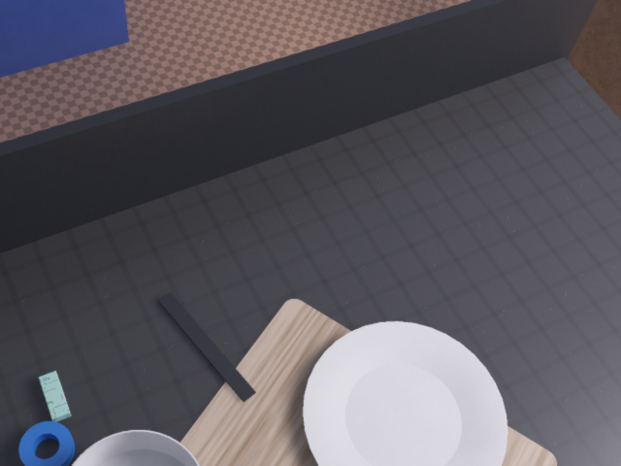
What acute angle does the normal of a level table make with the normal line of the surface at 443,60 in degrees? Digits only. 90
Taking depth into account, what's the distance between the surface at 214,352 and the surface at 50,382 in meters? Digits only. 0.212
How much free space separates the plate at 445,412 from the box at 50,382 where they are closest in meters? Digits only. 0.293
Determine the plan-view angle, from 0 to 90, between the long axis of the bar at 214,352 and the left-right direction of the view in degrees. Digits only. 49
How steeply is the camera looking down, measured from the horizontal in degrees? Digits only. 56
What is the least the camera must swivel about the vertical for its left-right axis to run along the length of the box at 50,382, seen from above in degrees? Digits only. 64
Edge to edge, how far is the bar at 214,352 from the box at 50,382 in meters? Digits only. 0.164
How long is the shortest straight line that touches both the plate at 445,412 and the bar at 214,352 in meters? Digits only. 0.064
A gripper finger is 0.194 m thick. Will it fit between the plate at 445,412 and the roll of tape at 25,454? Yes.
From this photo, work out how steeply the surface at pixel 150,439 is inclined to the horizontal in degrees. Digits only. 89
